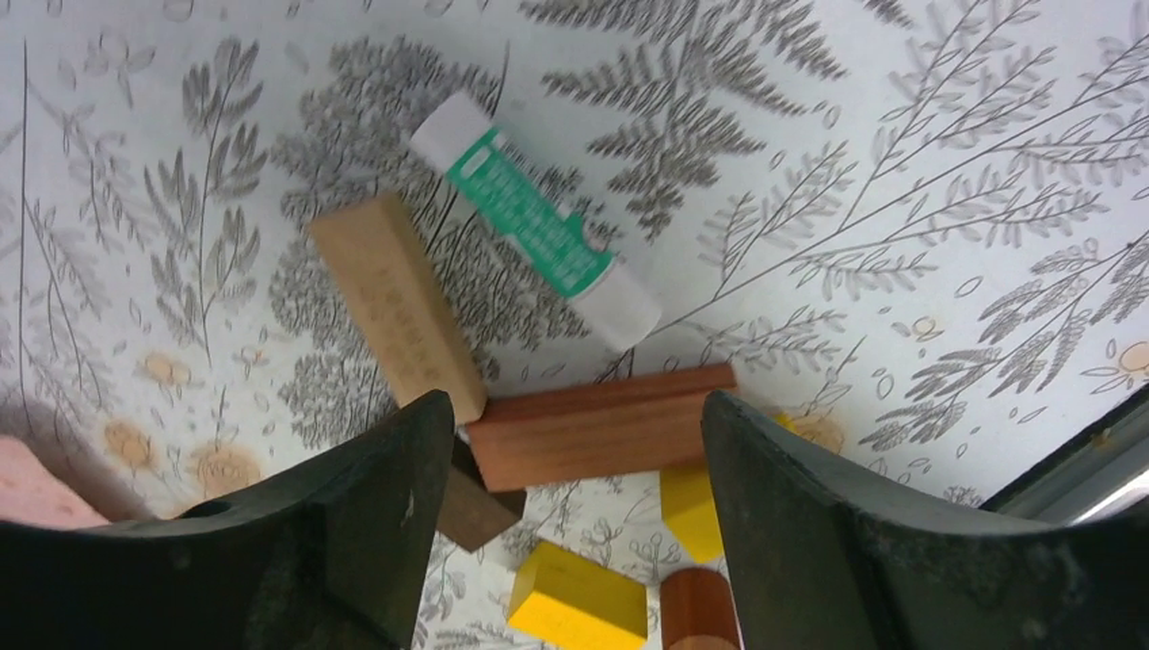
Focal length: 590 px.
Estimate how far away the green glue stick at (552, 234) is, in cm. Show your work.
Physical span ≈ 8.3 cm
Opposite edges: (432, 113), (649, 332)
Span in the image = √((649 - 432)² + (332 - 113)²) = 308 px
Depth = focal length × physical span / span in the image = 590 × 8.3 / 308 = 15.9 cm
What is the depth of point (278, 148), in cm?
16.9
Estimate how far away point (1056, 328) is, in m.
0.178
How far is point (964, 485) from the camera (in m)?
0.208
